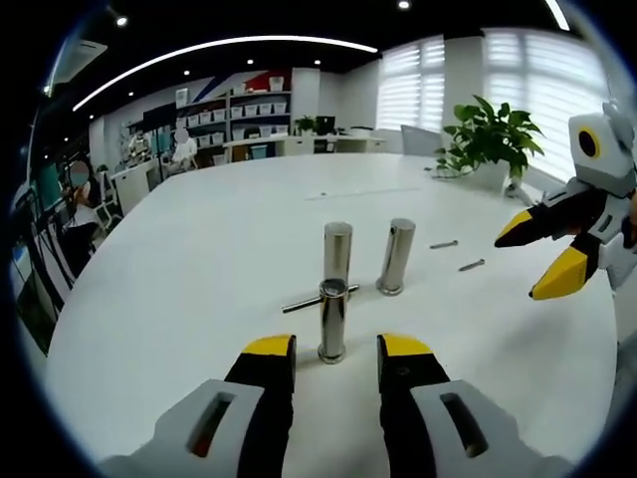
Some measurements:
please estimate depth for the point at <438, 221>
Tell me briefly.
About 12.6 inches.
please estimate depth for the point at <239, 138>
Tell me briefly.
About 157.9 inches.
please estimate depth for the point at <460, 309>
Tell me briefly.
About 6.3 inches.
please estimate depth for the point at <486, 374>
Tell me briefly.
About 3.9 inches.
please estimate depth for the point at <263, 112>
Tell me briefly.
About 153.8 inches.
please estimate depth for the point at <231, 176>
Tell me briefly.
About 22.3 inches.
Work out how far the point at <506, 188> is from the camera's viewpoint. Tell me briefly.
About 23.7 inches from the camera.
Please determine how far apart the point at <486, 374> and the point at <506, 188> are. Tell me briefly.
Around 32.7 inches, point to point.
